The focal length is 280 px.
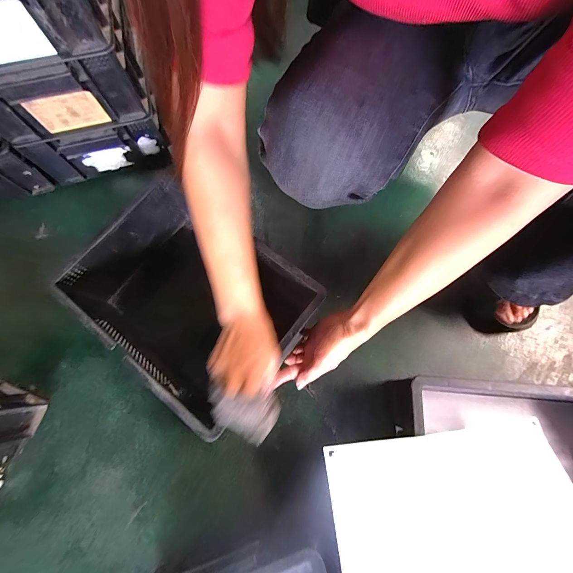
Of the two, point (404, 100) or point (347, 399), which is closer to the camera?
point (404, 100)

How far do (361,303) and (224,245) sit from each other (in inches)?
6.95

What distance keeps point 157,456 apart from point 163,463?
0.051 feet

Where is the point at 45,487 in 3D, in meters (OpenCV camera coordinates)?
(-0.379, 0.317, 0.440)

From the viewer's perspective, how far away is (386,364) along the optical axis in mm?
470

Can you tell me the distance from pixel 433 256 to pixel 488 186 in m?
0.071

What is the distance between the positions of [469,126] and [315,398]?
1.968 feet

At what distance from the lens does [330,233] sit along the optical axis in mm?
545

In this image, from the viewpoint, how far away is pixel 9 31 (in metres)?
0.423

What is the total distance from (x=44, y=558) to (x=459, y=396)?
673mm

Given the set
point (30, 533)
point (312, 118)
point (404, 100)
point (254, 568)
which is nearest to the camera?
point (312, 118)

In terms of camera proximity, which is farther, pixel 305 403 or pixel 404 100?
pixel 305 403

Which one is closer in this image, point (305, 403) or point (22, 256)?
point (305, 403)

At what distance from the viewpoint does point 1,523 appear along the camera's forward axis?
1.399 feet

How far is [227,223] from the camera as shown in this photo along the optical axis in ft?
1.009

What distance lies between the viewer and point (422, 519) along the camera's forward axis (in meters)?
0.364

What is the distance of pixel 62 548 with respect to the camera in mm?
415

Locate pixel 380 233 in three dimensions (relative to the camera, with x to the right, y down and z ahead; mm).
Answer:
(186, -105, 553)

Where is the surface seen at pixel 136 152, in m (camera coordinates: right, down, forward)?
(-0.297, -0.264, 0.554)

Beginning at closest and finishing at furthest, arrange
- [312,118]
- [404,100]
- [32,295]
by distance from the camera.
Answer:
[312,118], [404,100], [32,295]

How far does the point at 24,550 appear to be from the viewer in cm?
41.7

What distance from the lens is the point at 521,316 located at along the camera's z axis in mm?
445

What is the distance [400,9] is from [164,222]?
0.440 meters
